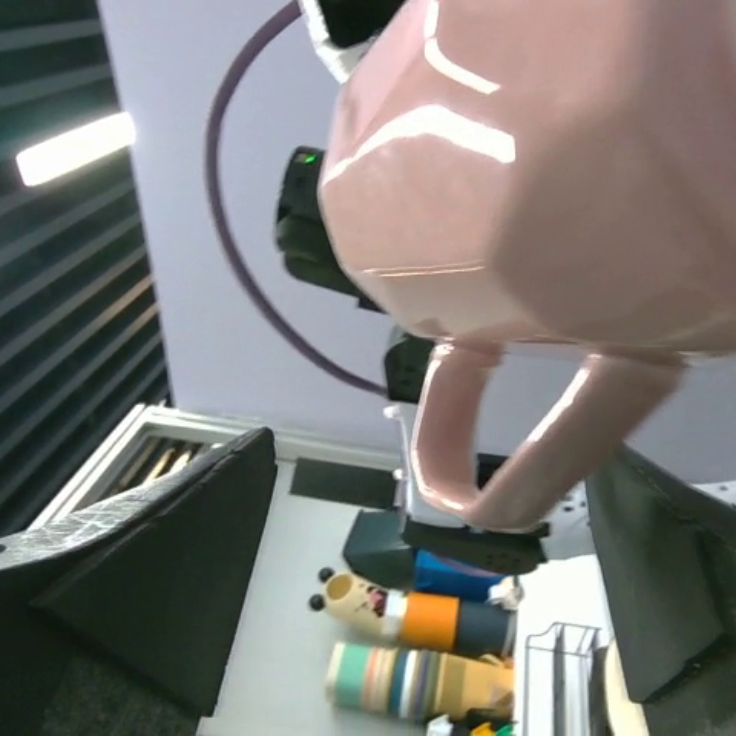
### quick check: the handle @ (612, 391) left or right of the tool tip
For the handle @ (612, 391), it's right.

